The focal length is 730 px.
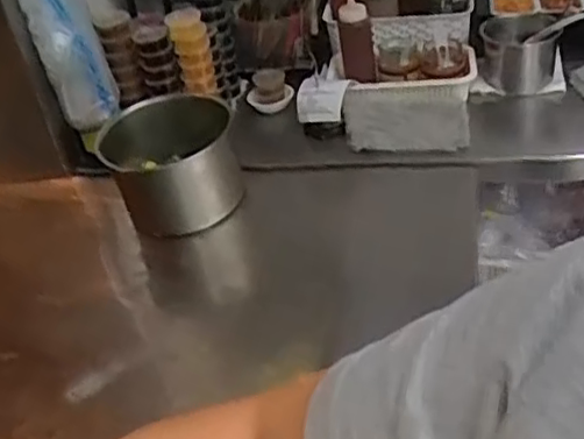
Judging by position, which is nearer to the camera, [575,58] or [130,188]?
[130,188]

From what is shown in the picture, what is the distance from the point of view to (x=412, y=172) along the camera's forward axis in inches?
39.17

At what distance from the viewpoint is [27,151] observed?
1059mm

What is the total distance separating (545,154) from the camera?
979 mm

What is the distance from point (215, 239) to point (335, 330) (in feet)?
1.137

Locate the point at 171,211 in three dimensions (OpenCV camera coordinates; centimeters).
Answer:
(-15.2, -1.0, 93.6)

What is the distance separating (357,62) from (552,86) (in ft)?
0.999

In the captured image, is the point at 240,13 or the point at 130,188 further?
the point at 240,13

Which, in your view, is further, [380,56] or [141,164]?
[380,56]

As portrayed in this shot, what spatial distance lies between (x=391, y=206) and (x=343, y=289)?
0.622 feet

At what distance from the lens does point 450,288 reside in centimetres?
113.4

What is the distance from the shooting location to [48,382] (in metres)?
0.769

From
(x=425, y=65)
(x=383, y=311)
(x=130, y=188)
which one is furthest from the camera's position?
(x=383, y=311)

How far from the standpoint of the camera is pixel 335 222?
1.094 m

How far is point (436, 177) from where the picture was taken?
99.0cm

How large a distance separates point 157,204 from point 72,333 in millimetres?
258

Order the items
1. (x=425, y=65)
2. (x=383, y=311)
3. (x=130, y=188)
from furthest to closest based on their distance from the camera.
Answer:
1. (x=383, y=311)
2. (x=425, y=65)
3. (x=130, y=188)

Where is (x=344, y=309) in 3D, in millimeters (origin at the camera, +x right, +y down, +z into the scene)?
(87, 146, 1191)

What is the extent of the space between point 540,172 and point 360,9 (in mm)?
360

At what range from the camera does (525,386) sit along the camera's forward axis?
0.743 ft

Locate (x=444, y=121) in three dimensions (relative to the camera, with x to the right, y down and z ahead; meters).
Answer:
(0.236, -0.151, 1.112)

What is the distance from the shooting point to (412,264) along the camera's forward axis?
111.3cm

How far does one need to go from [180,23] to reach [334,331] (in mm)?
547
